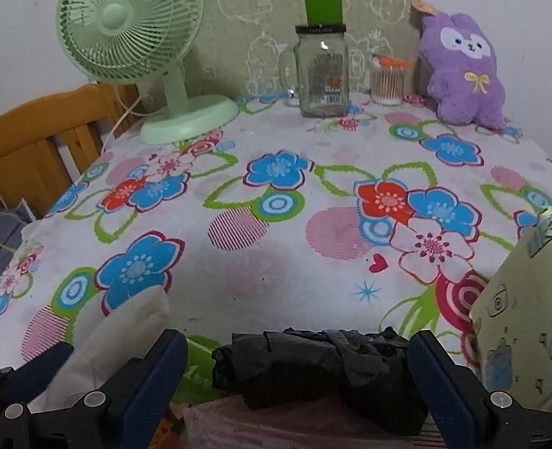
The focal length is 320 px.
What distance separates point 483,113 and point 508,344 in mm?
406

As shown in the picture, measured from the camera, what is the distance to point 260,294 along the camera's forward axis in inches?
8.31

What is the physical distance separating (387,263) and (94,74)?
0.44 m

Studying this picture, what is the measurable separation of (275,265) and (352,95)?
1.361 ft

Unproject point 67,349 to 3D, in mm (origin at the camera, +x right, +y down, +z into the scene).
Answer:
(-122, 68, 142)

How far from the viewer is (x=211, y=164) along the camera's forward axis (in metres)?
0.37

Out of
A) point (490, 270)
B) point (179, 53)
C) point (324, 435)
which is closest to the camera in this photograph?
point (324, 435)

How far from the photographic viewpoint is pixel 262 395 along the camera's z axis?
0.12 metres

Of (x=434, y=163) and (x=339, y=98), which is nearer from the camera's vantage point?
(x=434, y=163)

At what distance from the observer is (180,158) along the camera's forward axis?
397 mm

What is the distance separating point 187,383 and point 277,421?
0.172 ft

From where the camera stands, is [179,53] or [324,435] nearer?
[324,435]

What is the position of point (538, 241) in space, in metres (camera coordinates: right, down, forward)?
(0.107, 0.004, 0.096)

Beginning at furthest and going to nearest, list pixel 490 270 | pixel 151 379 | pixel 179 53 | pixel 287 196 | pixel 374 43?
pixel 374 43
pixel 179 53
pixel 287 196
pixel 490 270
pixel 151 379

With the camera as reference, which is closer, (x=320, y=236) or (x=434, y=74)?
(x=320, y=236)

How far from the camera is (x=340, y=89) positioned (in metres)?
0.41

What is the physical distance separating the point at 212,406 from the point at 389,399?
8.0 cm

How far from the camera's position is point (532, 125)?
494mm

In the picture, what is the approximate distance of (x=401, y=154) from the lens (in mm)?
340

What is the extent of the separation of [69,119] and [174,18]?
443 millimetres

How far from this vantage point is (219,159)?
0.38m

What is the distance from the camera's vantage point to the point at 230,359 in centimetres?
12.3

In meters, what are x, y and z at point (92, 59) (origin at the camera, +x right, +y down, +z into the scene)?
(-0.245, -0.223, 0.325)
